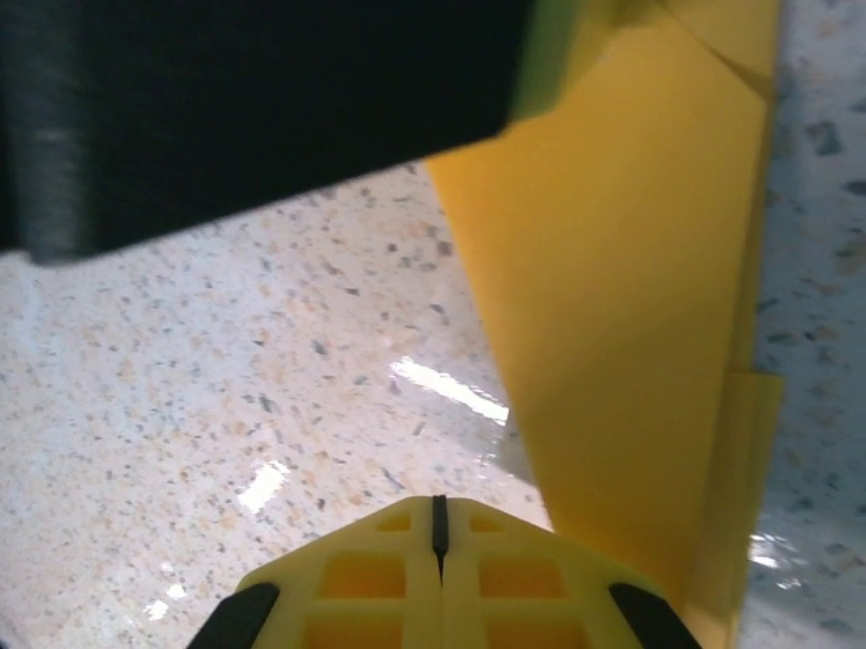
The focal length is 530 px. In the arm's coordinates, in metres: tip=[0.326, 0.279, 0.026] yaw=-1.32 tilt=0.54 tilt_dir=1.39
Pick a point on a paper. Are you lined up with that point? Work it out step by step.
Paper: at (636, 299)
Going straight down, the gripper lands at: (484, 481)
Offset right in the picture ≈ 0.027 m
Offset up in the picture ≈ 0.041 m
Picture right, in the arm's axes = (cos(yaw), sin(yaw)) = (cos(-1.32), sin(-1.32)) = (0.248, -0.969)
Picture up, in the arm's axes = (-sin(yaw), cos(yaw)) = (0.969, 0.248)
Move = offset right · picture right + offset up · picture up = 0.027 · (0.248, -0.969) + 0.041 · (0.969, 0.248) = (0.046, -0.016) m
New position = tip + move = (0.326, 0.279) + (0.046, -0.016) = (0.372, 0.263) m
Length of the move = √(0.046² + (-0.016)²) = 0.049 m
Lined up (within 0.02 m)? 0.049 ≥ 0.02, so no
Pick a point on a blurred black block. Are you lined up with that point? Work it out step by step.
Blurred black block: at (259, 110)
Going straight down, the gripper lands at: (484, 481)
Offset right in the picture ≈ 0.012 m, after correcting for the viewing angle (in raw pixels, the point is left of the landing spot)
Offset up in the picture ≈ 0.062 m
Picture right, in the arm's axes = (cos(yaw), sin(yaw)) = (cos(-1.32), sin(-1.32)) = (0.248, -0.969)
Picture up, in the arm's axes = (-sin(yaw), cos(yaw)) = (0.969, 0.248)
Move = offset right · picture right + offset up · picture up = 0.012 · (0.248, -0.969) + 0.062 · (0.969, 0.248) = (0.063, 0.004) m
New position = tip + move = (0.326, 0.279) + (0.063, 0.004) = (0.389, 0.283) m
Length of the move = √(0.063² + 0.004²) = 0.063 m
Lined up (within 0.02 m)? 0.063 ≥ 0.02, so no
